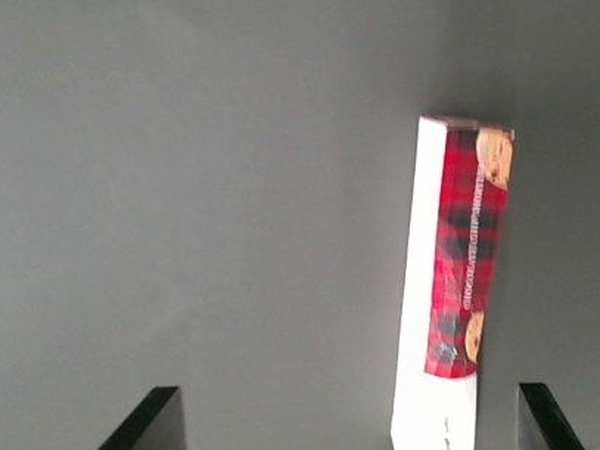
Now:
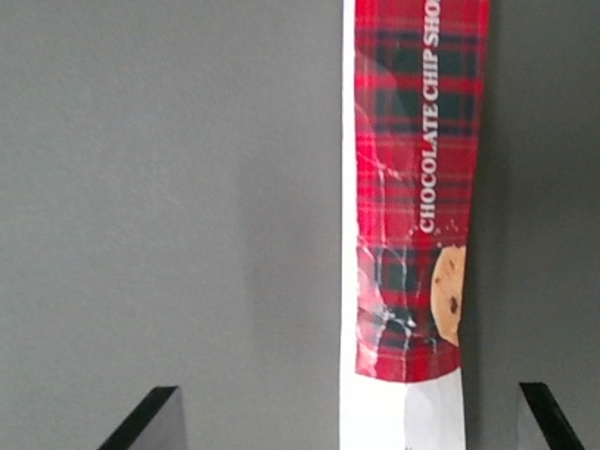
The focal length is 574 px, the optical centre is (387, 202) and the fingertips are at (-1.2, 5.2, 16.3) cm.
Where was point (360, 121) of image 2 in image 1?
[437, 251]
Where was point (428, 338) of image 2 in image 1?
[462, 359]
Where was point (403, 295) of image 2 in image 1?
[452, 337]
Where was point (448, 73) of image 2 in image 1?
[483, 228]
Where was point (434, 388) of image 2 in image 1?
[463, 383]
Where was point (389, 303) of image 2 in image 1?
[445, 341]
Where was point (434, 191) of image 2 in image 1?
[471, 286]
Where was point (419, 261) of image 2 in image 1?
[461, 321]
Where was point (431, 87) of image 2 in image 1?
[474, 236]
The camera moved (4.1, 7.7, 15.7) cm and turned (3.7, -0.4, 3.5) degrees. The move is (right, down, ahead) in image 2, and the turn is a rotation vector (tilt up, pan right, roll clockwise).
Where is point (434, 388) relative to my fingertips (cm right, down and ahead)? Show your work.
Same point in image 1: (463, 383)
Lens distortion: small
Without the rotation = (463, 383) rotated by (-3.7, 0.4, -3.5) degrees = (481, 420)
Parallax in x = 481 - 434 = 47 px
Pixels from centre = 481 - 387 = 94 px
Depth = (focal length · move right - pixels from centre · move ahead) / parallax = (574 · 4.1 - 94 · 15.7) / 47 = (2353.4 - 1475.8) / 47 = 877.6 / 47 = 18.7 cm
Right of the camera = (x - centre x) · depth / focal length = (434 - 387) · 18.7 / 574 = 1.5 cm
Down from the camera = (y - centre y) · depth / focal length = (388 - 202) · 18.7 / 574 = 6.1 cm
From the fingertips = (right, down, depth) - fingertips = (1.5, 6.1, 18.7) - (-1.2, 5.2, 16.3) = (2.7, 0.9, 2.4) cm
Between the fingers? no
